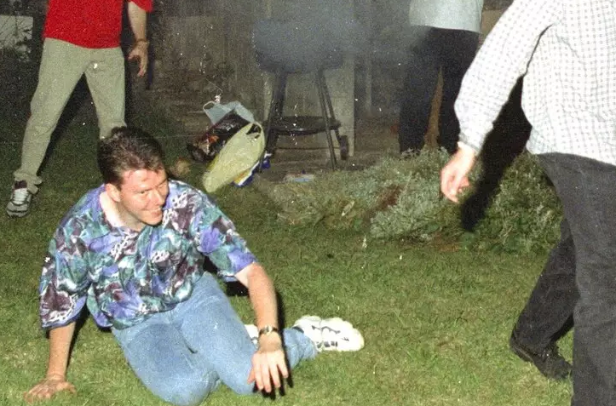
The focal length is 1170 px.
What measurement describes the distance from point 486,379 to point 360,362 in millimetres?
567

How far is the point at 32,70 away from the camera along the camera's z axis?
12.1 m

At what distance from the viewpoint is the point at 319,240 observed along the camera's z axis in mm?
7177

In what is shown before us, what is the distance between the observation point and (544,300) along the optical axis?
4.75 m

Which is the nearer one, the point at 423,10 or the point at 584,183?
the point at 584,183

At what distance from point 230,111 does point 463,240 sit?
3209mm

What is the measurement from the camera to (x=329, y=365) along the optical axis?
5159 mm

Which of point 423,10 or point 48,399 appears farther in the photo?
point 423,10

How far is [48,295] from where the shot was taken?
15.3ft

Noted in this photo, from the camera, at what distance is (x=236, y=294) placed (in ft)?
19.9

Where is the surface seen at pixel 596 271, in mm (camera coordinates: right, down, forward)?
(956, 226, 3861)

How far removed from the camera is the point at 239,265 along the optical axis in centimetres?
459

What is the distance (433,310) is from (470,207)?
58.4 inches

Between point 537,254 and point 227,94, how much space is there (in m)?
6.25

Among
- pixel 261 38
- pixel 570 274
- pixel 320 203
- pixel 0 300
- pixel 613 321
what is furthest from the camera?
pixel 261 38

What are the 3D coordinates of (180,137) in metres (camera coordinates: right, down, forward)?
(-1.16, -0.60, 10.66)

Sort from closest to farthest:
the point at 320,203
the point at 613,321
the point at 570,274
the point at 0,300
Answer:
the point at 613,321, the point at 570,274, the point at 0,300, the point at 320,203

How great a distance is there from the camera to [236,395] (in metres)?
4.84

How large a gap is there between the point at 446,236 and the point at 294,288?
4.04 feet

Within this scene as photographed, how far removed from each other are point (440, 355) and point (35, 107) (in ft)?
11.9

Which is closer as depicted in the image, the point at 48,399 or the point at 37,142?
the point at 48,399

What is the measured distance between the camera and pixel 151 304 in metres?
4.84

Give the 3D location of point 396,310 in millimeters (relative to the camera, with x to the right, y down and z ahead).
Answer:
(444, 534, 5891)
